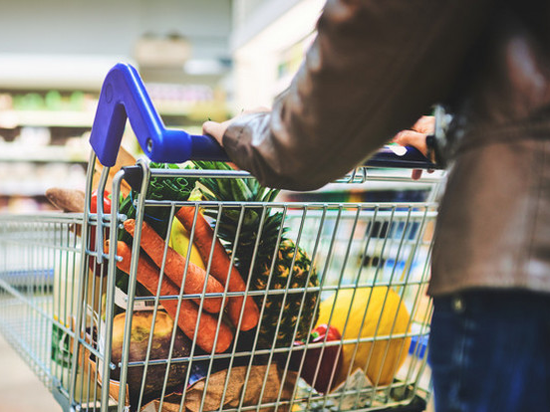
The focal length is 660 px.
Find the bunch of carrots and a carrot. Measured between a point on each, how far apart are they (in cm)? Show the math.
Bunch of carrots: pixel (192, 282), depth ≈ 82.2 cm
Carrot: pixel (221, 269), depth ≈ 86.3 cm
Offset in the image plane ≈ 4.0 cm
Depth offset = 86.3 − 82.2 = 4.1 cm
Distance = √(offset in the image plane² + depth offset²) = √(4.0² + 4.1²) = 5.7 cm
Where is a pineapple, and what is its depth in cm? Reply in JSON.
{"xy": [265, 256], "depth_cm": 87.9}
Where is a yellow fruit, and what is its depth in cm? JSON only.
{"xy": [368, 325], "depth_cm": 98.3}
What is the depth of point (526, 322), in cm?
53.9
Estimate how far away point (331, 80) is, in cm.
55.2
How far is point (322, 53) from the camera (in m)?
0.555
